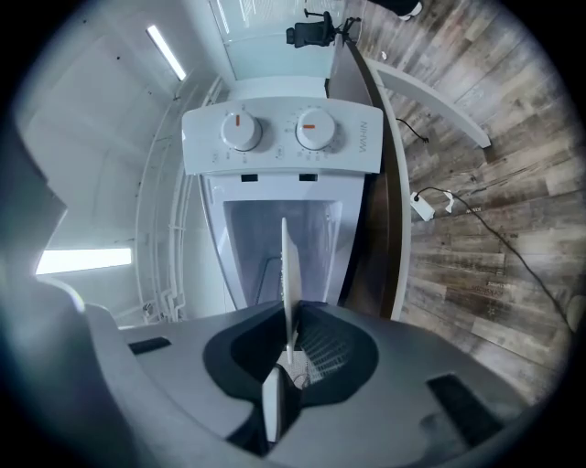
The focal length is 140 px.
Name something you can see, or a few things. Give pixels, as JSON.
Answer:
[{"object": "plate", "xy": [290, 275]}]

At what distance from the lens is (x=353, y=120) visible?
0.120m

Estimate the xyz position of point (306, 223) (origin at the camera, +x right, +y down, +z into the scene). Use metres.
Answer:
(0.042, -0.029, 0.484)

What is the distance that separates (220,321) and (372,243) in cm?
20.8

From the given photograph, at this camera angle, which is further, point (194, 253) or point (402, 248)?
point (194, 253)

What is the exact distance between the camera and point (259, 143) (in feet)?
0.429

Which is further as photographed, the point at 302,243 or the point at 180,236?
the point at 180,236

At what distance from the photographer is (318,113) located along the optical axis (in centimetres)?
10.7

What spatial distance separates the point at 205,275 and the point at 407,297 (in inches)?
119.31

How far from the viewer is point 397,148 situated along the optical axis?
0.162 meters

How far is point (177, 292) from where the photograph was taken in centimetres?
185.1

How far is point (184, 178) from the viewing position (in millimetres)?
1974

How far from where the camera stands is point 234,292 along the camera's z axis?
0.877 feet

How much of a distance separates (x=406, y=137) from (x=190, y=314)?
4.203 meters

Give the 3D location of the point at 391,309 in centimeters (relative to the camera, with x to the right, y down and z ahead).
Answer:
(14.0, 11.3, 16.1)

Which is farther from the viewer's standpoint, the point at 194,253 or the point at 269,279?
the point at 194,253

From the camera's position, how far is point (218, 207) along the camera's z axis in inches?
7.57

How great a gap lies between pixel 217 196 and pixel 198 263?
2.883m
